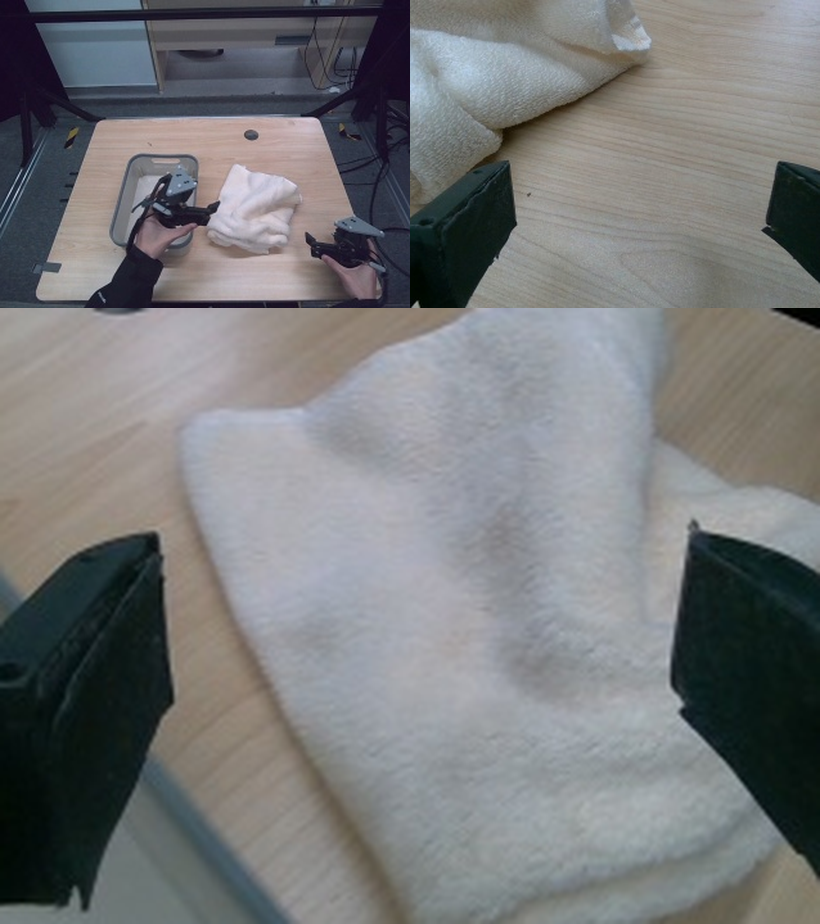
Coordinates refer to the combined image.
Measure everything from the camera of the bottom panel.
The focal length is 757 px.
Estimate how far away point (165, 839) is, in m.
0.173
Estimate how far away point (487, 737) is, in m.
0.229
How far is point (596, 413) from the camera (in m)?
0.265
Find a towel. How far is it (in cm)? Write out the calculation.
Pixel: (478, 591)
Opposite edges: (417, 338), (717, 891)
Size in pixels = √((717 - 417)² + (891 - 338)²) = 629 px
Physical size ≈ 22.3 cm
Depth = focal length × physical size / size in pixels = 757 × 22.3 / 629 = 26.8 cm
